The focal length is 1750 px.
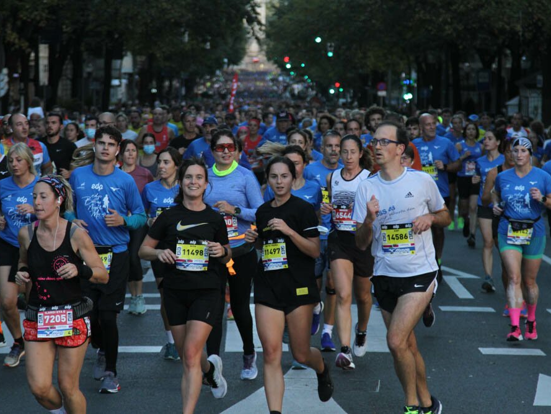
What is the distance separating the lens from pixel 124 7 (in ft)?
191

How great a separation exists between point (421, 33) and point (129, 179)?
55.0 metres

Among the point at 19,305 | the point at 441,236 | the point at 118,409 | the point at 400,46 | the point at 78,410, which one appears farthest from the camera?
the point at 400,46

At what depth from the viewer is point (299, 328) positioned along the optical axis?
449 inches

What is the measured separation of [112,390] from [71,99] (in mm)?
62226

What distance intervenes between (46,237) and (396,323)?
7.48ft

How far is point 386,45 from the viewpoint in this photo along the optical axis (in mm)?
75480

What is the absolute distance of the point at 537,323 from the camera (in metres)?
17.6

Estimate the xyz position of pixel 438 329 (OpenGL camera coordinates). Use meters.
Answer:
(1.57, -1.18, -16.90)

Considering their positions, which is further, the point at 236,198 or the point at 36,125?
the point at 36,125

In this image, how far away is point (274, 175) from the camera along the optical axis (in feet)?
38.6

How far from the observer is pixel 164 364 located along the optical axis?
14.4 metres

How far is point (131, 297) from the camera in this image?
62.4 feet

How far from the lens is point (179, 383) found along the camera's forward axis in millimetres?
13301

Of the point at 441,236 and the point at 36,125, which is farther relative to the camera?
the point at 36,125

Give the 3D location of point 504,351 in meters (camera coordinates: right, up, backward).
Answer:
(1.99, -1.25, -15.30)

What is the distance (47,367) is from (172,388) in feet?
10.1

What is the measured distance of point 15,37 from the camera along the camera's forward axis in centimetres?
5009

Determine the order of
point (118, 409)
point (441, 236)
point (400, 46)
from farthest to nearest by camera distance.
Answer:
1. point (400, 46)
2. point (441, 236)
3. point (118, 409)

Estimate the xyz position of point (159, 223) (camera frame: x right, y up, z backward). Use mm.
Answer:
(-760, -106, -11495)

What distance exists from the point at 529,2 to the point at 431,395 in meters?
47.6

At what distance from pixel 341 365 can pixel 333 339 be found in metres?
2.34

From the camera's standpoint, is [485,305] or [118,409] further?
[485,305]
